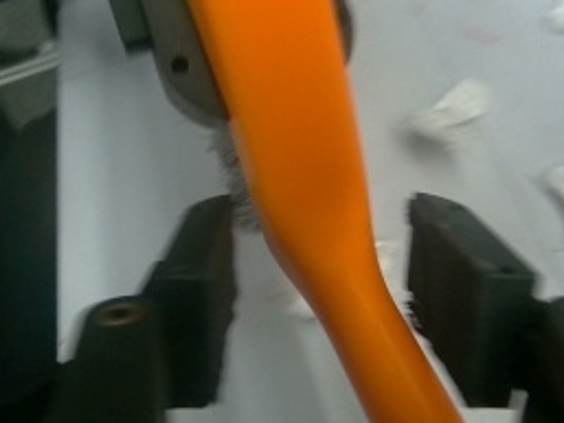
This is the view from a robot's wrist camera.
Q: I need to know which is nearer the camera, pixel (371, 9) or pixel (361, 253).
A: pixel (361, 253)
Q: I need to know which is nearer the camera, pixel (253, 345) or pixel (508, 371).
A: pixel (508, 371)
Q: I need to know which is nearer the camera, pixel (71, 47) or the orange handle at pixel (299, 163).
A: orange handle at pixel (299, 163)
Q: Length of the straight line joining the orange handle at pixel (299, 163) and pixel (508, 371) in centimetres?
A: 5.0
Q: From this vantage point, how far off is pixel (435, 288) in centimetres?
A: 9.0
